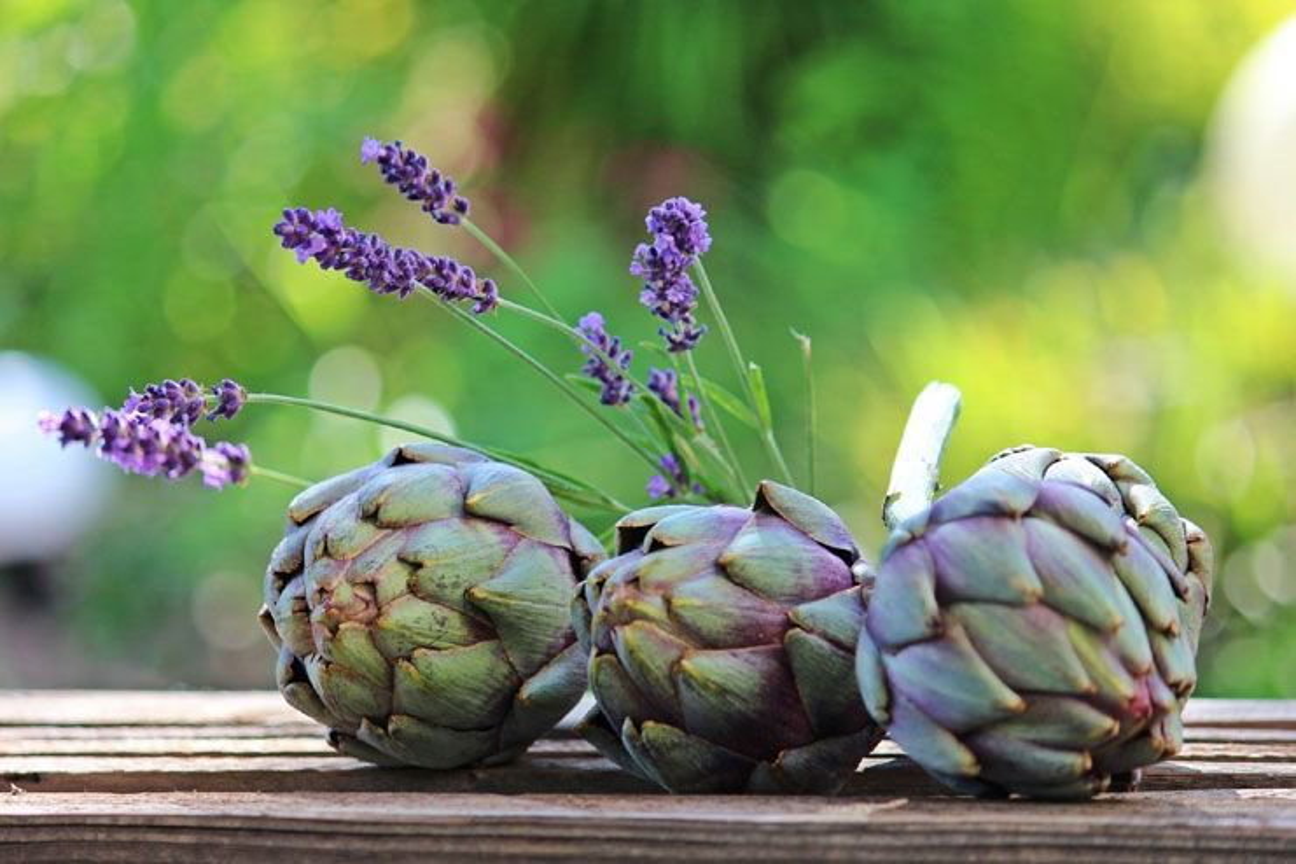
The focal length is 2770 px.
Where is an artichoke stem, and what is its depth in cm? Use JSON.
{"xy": [920, 453], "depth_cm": 74.9}
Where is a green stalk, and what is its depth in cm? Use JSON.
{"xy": [446, 439], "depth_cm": 78.4}
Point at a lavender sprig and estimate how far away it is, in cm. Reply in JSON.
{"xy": [380, 259], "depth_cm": 73.6}
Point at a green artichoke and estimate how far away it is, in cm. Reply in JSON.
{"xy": [1039, 627], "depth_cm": 63.4}
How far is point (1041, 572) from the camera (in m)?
0.64
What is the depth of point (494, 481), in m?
0.74
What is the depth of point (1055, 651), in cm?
63.2
